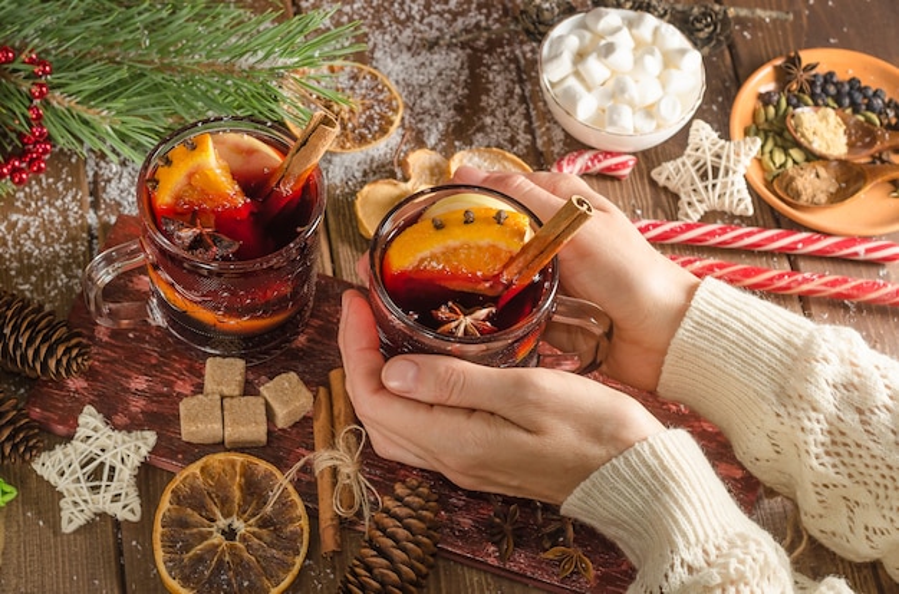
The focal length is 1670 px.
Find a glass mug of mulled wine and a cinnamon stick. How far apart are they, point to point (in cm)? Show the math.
Glass mug of mulled wine: at (220, 241), depth ≈ 71.5 cm
Cinnamon stick: at (326, 474), depth ≈ 77.2 cm
Difference across the image ≈ 11.3 cm
Depth difference = 77.2 − 71.5 = 5.7 cm
Distance = √(difference across the image² + depth difference²) = √(11.3² + 5.7²) = 12.7 cm
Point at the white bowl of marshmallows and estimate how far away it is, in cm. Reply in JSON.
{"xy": [621, 78], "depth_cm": 90.4}
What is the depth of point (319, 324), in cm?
81.8
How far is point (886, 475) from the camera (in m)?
0.74
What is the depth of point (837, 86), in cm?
94.1
